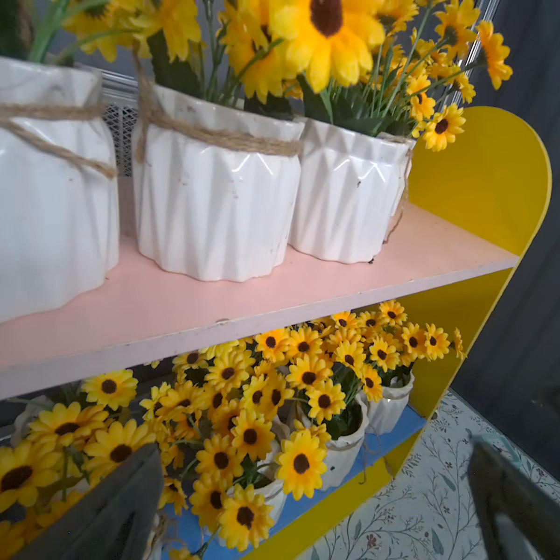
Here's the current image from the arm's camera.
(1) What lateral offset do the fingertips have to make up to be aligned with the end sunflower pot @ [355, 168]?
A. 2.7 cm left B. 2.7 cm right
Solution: B. 2.7 cm right
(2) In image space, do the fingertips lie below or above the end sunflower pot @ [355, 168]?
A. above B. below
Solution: B. below
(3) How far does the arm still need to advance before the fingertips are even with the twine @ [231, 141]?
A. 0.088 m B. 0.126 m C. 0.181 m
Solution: A. 0.088 m
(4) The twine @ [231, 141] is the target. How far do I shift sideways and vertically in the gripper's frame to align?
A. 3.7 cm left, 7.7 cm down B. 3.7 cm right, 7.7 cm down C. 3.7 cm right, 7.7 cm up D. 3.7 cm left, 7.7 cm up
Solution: D. 3.7 cm left, 7.7 cm up
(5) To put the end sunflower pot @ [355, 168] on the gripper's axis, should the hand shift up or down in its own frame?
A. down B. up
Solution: B. up
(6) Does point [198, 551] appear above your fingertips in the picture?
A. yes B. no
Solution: B. no
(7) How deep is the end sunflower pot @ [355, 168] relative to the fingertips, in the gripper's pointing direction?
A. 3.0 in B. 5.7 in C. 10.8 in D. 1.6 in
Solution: B. 5.7 in
